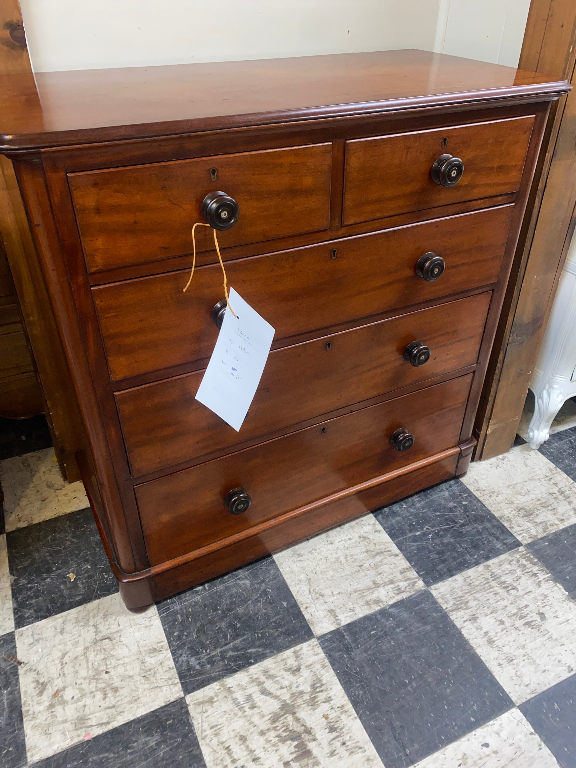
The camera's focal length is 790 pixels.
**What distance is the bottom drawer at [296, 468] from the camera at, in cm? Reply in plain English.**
From the viewpoint of this photo, the bottom drawer at [296, 468] is 162.1cm away.

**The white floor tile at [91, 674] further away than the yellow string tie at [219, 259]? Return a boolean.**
True

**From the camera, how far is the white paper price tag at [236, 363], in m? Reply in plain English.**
Relative to the camera, the white paper price tag at [236, 363] sits at a depth of 1.331m.

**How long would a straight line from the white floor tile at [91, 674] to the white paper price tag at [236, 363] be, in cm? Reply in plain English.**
The direct distance between the white floor tile at [91, 674] and the white paper price tag at [236, 363] works out to 67.2cm.

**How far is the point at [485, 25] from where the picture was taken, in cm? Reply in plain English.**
The point at [485, 25] appears at a camera distance of 170.3cm.

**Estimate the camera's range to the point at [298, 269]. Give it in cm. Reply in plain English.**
The point at [298, 269] has a depth from the camera of 136.0cm.

